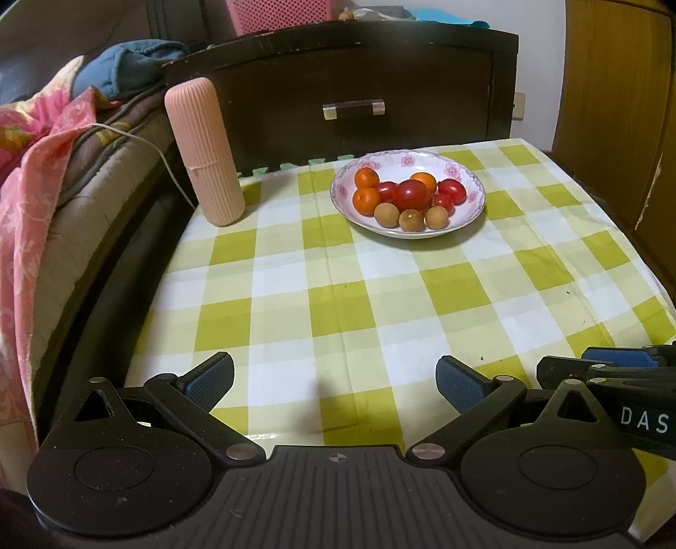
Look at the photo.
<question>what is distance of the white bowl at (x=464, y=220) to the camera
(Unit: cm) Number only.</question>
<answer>31.0</answer>
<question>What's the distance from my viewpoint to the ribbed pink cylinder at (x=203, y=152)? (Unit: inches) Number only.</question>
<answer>11.8</answer>
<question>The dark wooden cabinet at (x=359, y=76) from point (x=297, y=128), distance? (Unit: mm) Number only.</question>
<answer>122</answer>
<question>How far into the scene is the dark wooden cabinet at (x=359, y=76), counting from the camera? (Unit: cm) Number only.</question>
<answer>37.8</answer>
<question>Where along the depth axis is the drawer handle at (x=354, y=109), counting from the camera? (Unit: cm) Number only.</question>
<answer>40.0</answer>
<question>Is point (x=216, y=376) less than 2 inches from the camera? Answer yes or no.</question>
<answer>No.</answer>
